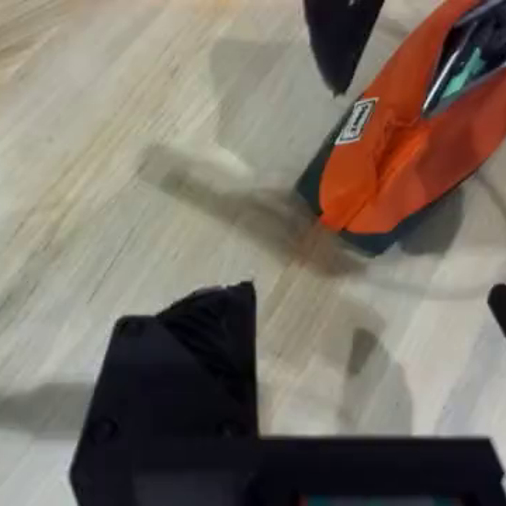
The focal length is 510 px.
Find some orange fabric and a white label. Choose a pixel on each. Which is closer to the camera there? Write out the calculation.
Orange fabric: at (413, 155), depth ≈ 28.4 cm
White label: at (352, 132), depth ≈ 33.5 cm
Comparison: 28.4 < 33.5
Closer to the camera: orange fabric
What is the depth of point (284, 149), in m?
0.370
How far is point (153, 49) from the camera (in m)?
0.374
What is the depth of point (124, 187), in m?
0.340
